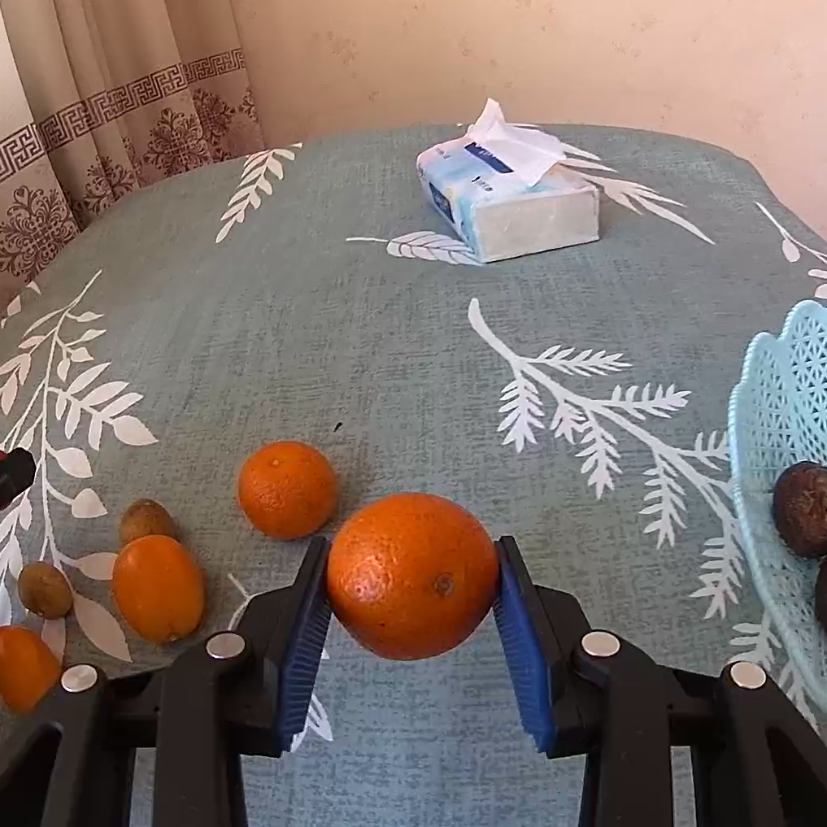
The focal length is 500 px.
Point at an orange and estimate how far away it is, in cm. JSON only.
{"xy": [411, 563], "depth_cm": 9.8}
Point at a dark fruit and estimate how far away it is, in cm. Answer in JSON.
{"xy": [809, 497], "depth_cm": 13.9}
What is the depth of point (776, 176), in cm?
87.3
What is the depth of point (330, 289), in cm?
30.8
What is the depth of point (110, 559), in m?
0.200
